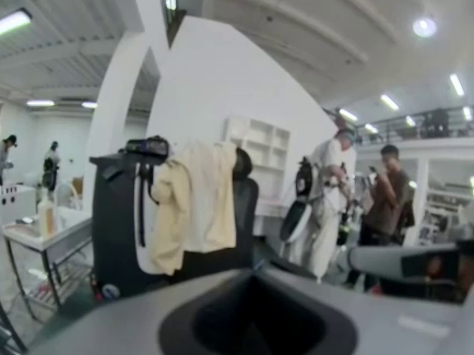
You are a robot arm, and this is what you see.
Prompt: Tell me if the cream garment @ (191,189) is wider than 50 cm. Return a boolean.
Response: False

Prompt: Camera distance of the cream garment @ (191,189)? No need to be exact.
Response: Roughly 61 cm

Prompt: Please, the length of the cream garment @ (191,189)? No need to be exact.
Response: Roughly 44 cm

